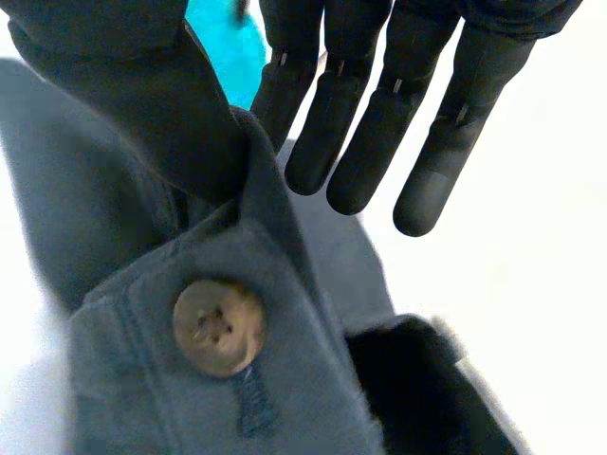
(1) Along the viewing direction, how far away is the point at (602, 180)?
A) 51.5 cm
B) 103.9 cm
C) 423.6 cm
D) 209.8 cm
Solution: A) 51.5 cm
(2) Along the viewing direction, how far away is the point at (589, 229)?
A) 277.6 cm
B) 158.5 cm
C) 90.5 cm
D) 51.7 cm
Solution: D) 51.7 cm
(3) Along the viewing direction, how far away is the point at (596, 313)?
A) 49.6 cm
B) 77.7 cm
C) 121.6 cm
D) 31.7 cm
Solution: A) 49.6 cm
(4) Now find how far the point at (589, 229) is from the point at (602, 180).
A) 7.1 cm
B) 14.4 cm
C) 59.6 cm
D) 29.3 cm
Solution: A) 7.1 cm
